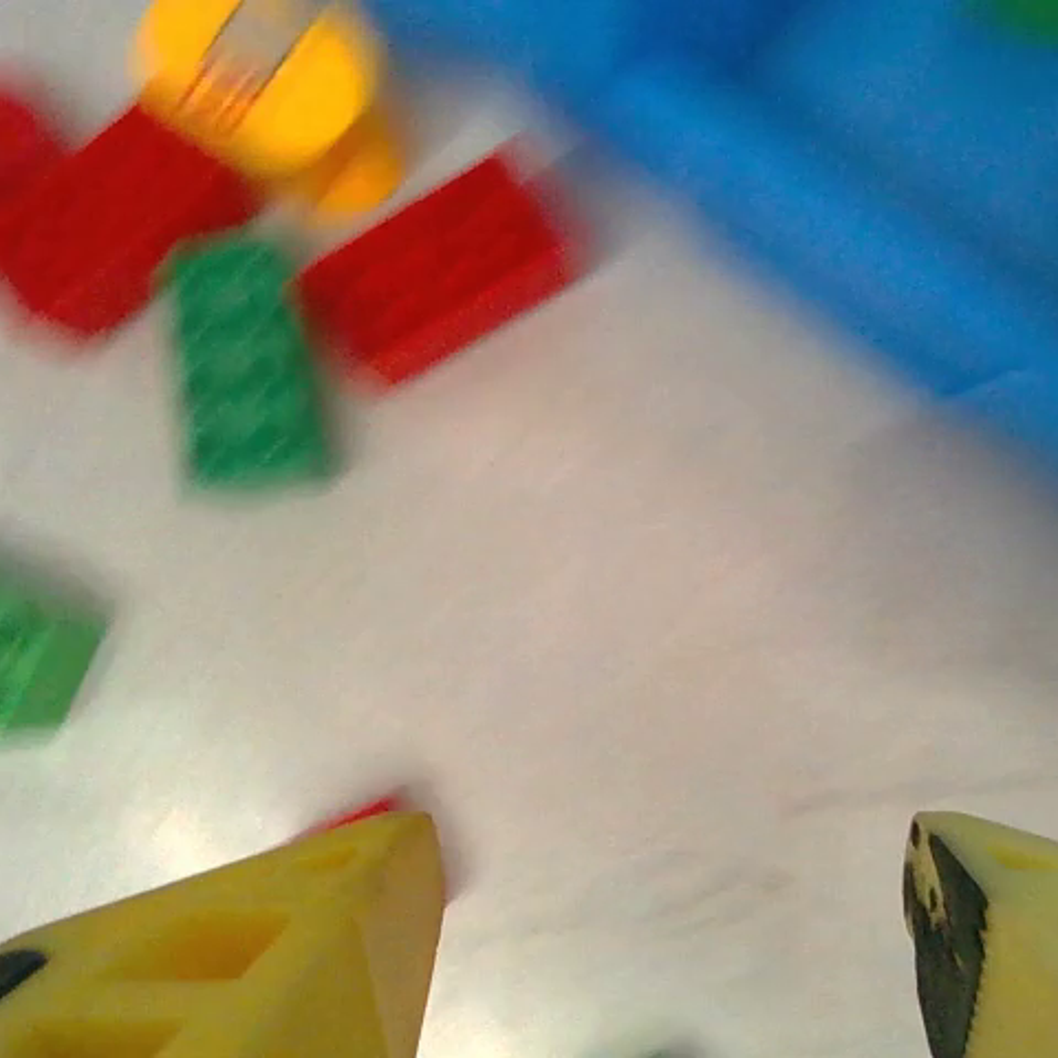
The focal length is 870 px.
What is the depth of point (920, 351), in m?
0.183
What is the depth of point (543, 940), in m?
0.213
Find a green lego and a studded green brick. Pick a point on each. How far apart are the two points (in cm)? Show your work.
Green lego: at (252, 391), depth ≈ 21.5 cm
Studded green brick: at (31, 644), depth ≈ 21.7 cm
Difference in the image plane ≈ 8.6 cm
Depth difference = 21.7 - 21.5 = 0.2 cm
Total distance = sqrt(difference in the image plane^2 + depth difference^2) = sqrt(8.6^2 + 0.2^2) = 8.6 cm
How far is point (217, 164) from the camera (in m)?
0.219
